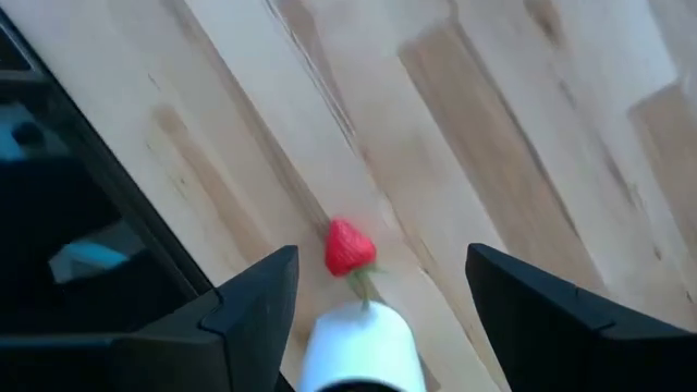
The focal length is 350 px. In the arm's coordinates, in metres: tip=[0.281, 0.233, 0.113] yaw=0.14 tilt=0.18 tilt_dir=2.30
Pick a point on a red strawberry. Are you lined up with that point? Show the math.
Red strawberry: at (350, 252)
Spot straight below the gripper: (392, 186)
Error right in the image ≈ -0.023 m
Error up in the image ≈ -0.034 m
Image right, in the arm's axes = (cos(yaw), sin(yaw)) = (cos(0.14), sin(0.14)) = (0.990, 0.140)
Image up, in the arm's axes = (-sin(yaw), cos(yaw)) = (-0.140, 0.990)
Move = error right · image right + error up · image up = -0.023 · (0.990, 0.140) + (-0.034) · (-0.140, 0.990) = (-0.018, -0.037) m
Goal = tip + move = (0.281, 0.233) + (-0.018, -0.037) = (0.263, 0.196) m
Distance to move = √((-0.018)² + (-0.037)²) = 0.041 m
Lined up (within 0.02 m)? 0.041 ≥ 0.02, so no
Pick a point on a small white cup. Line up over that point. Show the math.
Small white cup: at (362, 348)
Spot straight below the gripper: (392, 186)
Error right in the image ≈ -0.014 m
Error up in the image ≈ -0.079 m
Image right, in the arm's axes = (cos(yaw), sin(yaw)) = (cos(0.14), sin(0.14)) = (0.990, 0.140)
Image up, in the arm's axes = (-sin(yaw), cos(yaw)) = (-0.140, 0.990)
Move = error right · image right + error up · image up = -0.014 · (0.990, 0.140) + (-0.079) · (-0.140, 0.990) = (-0.003, -0.080) m
Goal = tip + move = (0.281, 0.233) + (-0.003, -0.080) = (0.278, 0.153) m
Distance to move = √((-0.003)² + (-0.080)²) = 0.080 m
Already lined up (within 0.02 m)? 0.080 ≥ 0.02, so no
